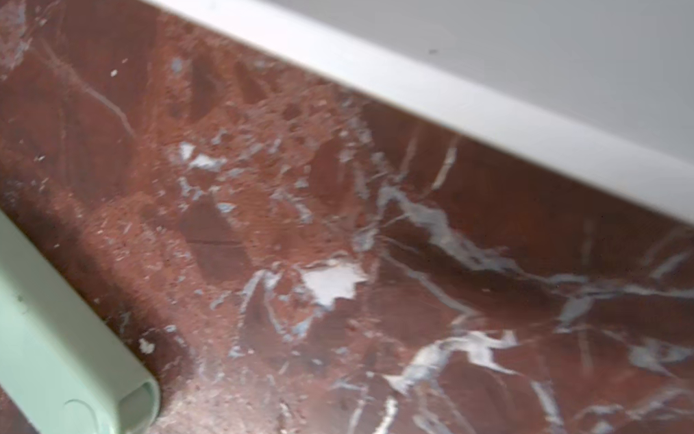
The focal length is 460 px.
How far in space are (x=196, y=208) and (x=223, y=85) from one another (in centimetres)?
4.4

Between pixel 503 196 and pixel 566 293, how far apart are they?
0.110ft

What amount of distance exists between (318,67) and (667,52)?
108 mm

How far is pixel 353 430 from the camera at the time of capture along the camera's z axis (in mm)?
164

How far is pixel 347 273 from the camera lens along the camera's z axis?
0.161 m

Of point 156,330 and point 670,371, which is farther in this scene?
point 156,330

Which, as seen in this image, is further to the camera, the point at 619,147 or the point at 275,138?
the point at 275,138

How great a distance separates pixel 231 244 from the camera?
0.549 ft

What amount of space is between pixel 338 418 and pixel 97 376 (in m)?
0.086

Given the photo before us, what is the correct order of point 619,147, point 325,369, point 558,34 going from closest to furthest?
1. point 619,147
2. point 558,34
3. point 325,369

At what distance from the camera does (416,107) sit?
8.6cm

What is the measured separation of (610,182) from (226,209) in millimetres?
122

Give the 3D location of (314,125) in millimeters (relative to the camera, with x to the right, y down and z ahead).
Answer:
(-13, -30, 161)

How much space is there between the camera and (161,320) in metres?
0.173

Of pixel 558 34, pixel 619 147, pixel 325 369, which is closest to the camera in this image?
pixel 619 147

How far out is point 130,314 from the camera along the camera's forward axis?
0.175 metres

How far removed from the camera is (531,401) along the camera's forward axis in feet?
0.510

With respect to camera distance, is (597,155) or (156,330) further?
(156,330)

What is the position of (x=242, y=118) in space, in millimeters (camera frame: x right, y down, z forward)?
(-39, -34, 164)

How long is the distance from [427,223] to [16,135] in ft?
0.557

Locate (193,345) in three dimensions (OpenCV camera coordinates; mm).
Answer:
(-60, 46, 171)

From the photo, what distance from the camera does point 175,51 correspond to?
16.7cm

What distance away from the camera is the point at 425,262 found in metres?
0.158
